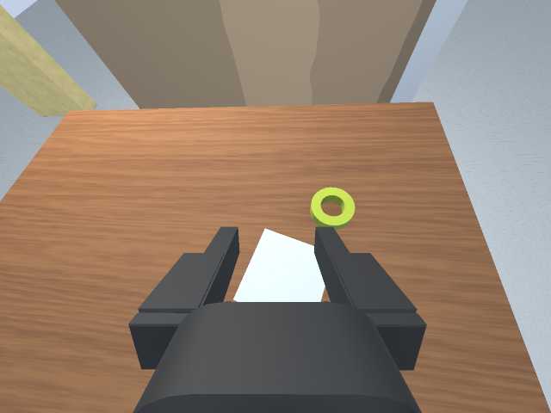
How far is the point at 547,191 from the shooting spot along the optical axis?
3.904 ft

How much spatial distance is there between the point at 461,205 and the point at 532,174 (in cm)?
164.4

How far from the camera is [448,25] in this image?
110.1cm

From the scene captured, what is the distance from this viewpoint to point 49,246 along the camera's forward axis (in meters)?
0.309

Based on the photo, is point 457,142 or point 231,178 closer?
point 231,178

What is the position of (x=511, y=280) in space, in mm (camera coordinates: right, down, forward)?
(1165, 367, 1007)

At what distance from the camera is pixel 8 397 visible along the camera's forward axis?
22.8cm

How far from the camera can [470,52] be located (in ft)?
5.931

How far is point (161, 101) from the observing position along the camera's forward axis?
641 millimetres

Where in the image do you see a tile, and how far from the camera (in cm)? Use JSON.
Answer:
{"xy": [281, 272], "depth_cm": 25.7}

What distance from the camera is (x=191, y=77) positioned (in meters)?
0.561

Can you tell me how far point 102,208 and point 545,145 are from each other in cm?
229.7

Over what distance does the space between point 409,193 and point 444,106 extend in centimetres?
183.1

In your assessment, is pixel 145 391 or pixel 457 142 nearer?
pixel 145 391

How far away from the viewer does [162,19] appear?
0.449 m

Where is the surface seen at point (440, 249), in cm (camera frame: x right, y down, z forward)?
(20.6, 5.4, 25.6)

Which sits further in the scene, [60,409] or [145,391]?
[60,409]

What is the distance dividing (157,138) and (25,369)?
36.3 cm
